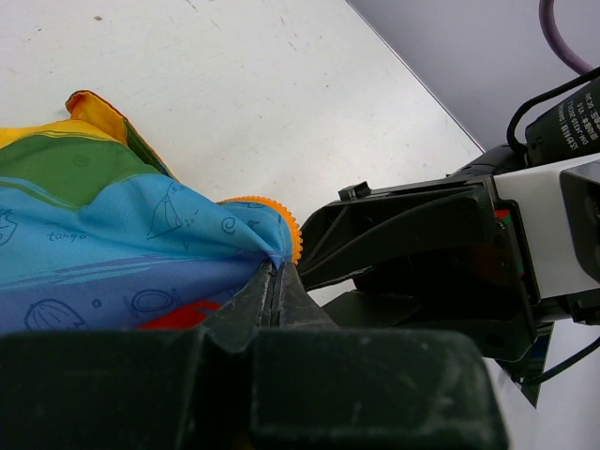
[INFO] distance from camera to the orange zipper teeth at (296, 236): 16 cm
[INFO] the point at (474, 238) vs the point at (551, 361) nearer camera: The point at (474, 238)
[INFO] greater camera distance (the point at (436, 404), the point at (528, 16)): The point at (528, 16)
